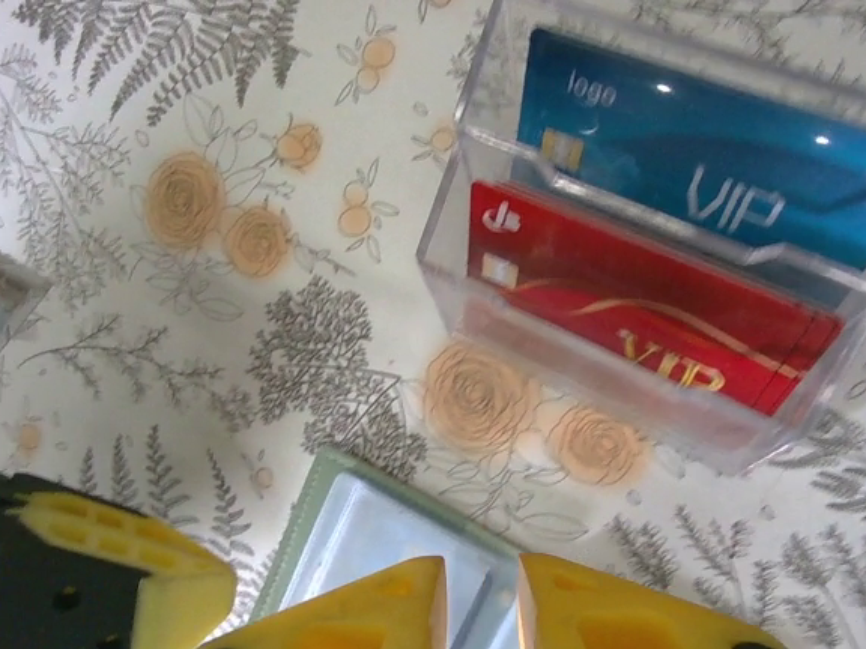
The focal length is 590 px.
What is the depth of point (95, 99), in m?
0.253
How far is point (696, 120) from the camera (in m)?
0.127
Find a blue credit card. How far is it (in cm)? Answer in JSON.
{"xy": [752, 169], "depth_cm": 12.7}
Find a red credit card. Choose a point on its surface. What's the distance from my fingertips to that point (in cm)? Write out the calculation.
Where the fingertips would meet: at (482, 583), depth ≈ 9.3 cm
Red credit card: at (669, 311), depth ≈ 14.3 cm
Ahead = object depth - fingertip depth = 14.3 - 9.3 = 5.0 cm
Right of the fingertips ≈ 4.6 cm
Down from the fingertips ≈ -4.7 cm
Distance = √(ahead² + right² + down²) = √(5.0² + 4.6² + (-4.7)²) = 8.3 cm
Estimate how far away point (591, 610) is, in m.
0.071
